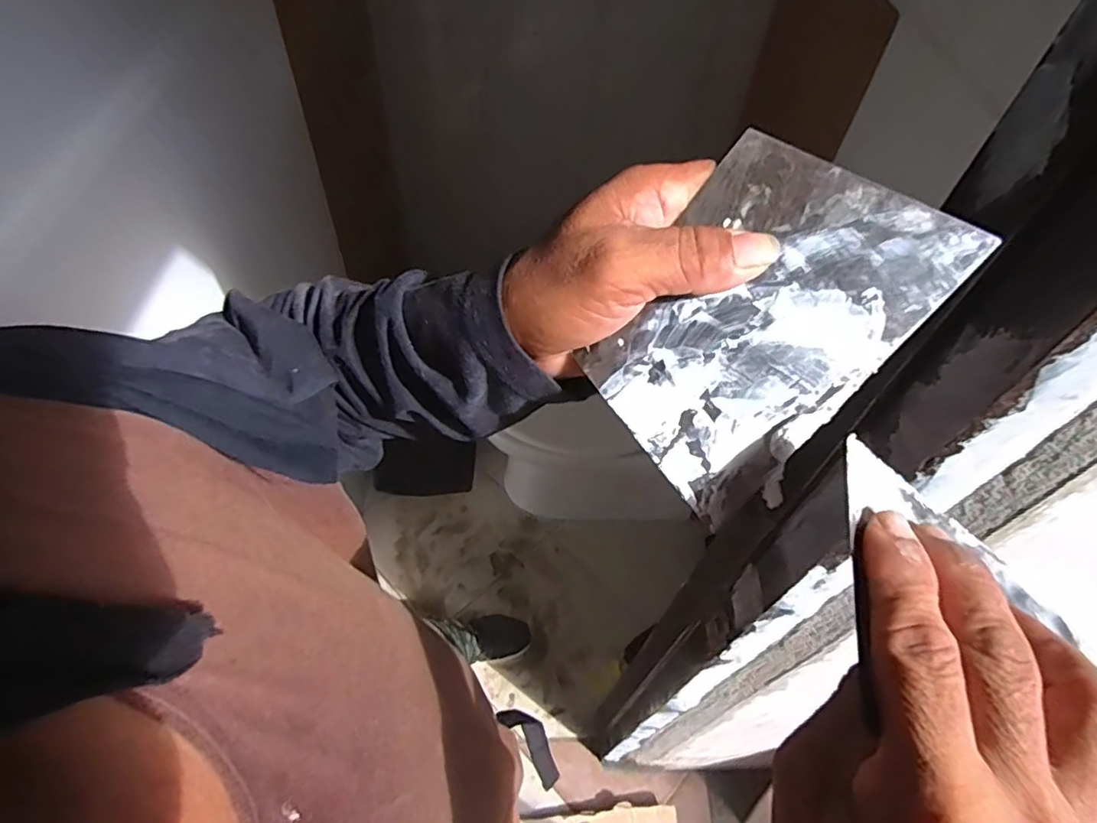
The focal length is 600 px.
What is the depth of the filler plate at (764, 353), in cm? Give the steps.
Endpoints: (952, 215), (693, 514)
Physical span ≈ 15.9 cm
Apparent span = √((952 - 693)² + (514 - 215)²) = 396 px
Depth = focal length × physical span / apparent span = 600 × 15.9 / 396 = 24.1 cm
